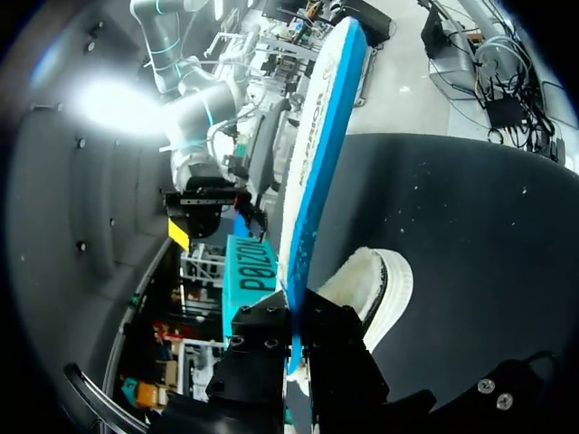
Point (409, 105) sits 938 mm from the camera.
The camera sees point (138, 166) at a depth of 2898 mm.
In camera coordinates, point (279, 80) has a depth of 2909 mm.
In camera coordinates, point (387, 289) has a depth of 156 mm.
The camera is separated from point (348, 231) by 291 mm.
